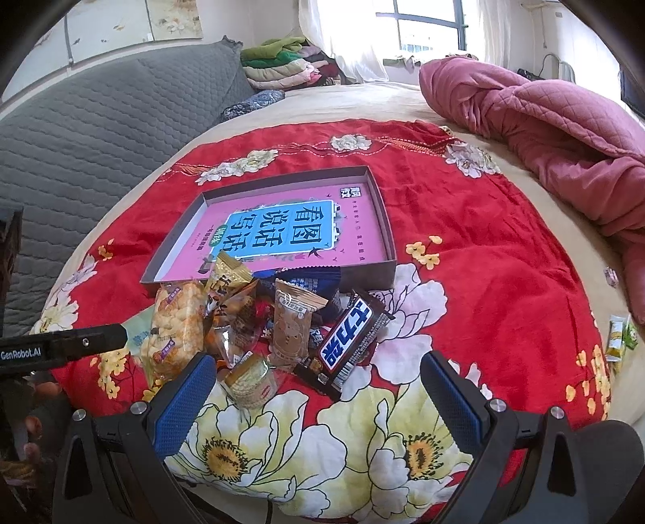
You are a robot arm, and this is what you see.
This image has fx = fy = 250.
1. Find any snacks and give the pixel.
290,328
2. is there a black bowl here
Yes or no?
no
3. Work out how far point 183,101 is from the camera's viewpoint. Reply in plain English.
Measured from the camera, point 183,101 is 80.9 centimetres away.
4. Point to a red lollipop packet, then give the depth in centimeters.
I'd need a view that shows the red lollipop packet, and this one doesn't.
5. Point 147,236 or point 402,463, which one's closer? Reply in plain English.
Checking point 402,463 against point 147,236, the one with less depth is point 402,463.
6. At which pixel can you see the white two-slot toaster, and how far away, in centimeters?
No white two-slot toaster in view, so I can't say.
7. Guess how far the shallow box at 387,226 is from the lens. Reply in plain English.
Looking through the camera, the shallow box at 387,226 is about 25.6 centimetres away.
